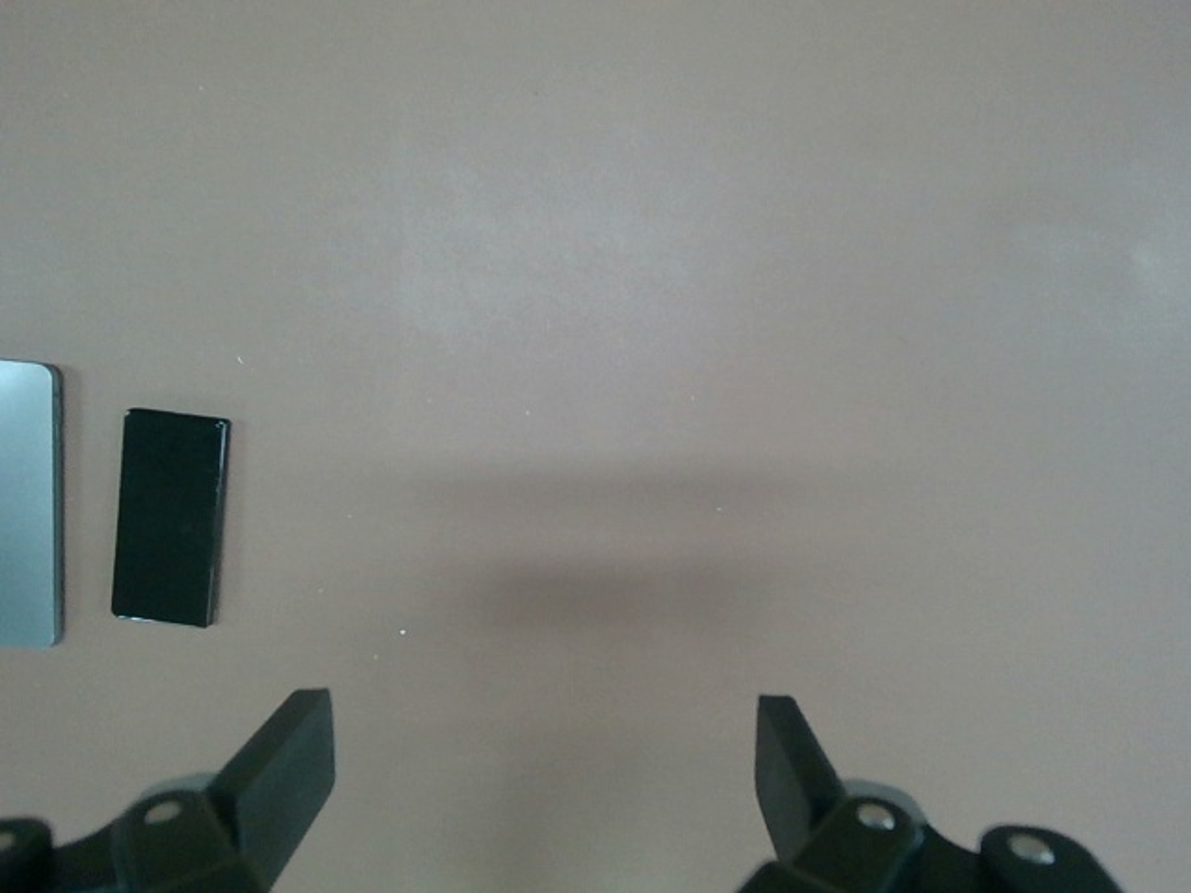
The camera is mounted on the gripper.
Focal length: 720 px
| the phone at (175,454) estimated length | 15.5 centimeters |
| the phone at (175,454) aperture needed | 7.6 centimeters |
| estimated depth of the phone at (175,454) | 51.9 centimeters |
